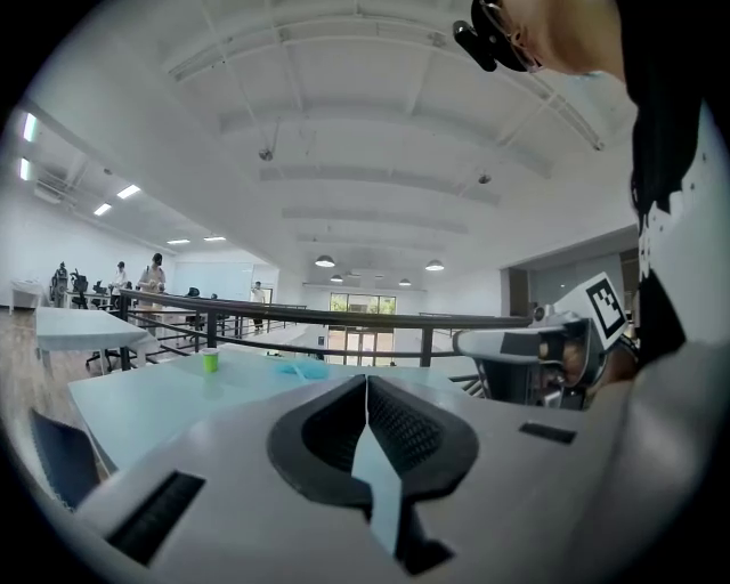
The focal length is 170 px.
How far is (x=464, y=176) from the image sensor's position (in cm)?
292.4

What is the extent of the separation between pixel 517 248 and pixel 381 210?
3697 mm

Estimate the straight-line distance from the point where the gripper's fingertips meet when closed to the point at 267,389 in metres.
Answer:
0.603

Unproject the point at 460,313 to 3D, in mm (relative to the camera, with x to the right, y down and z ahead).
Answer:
(3242, 659, 5425)

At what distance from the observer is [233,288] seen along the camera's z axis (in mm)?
4616

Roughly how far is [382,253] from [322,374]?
20.348 ft

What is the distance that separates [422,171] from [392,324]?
3576mm

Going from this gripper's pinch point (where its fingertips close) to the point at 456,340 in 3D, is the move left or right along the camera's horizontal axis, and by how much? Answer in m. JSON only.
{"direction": "right", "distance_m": 0.084}

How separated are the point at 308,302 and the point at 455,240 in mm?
5992

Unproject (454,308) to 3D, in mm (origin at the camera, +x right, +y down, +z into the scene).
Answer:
(3185, 526, 5728)

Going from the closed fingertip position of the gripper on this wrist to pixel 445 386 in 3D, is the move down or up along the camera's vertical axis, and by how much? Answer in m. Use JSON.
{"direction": "down", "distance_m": 0.341}

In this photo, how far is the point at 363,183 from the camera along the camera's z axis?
349.0cm

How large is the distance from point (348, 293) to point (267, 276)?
2986 mm

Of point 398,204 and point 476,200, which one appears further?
point 398,204

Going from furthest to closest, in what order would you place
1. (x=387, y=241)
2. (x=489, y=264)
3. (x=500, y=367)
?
(x=387, y=241), (x=489, y=264), (x=500, y=367)

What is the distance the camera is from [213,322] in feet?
3.129

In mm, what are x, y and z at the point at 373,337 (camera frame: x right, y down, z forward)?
(380, 1906, 7442)

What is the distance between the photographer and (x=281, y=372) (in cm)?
65.5

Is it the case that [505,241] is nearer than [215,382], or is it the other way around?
[215,382]

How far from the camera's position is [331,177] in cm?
321.0

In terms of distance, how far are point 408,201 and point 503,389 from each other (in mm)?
4746

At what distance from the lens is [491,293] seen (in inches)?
166.02

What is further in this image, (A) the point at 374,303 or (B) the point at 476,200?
(A) the point at 374,303

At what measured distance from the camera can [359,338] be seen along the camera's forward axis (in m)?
7.418

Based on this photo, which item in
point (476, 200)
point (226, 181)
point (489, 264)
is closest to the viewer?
point (226, 181)

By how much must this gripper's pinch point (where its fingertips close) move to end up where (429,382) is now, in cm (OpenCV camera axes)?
(28.2, 34.7, 59.0)

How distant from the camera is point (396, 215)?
4756 millimetres
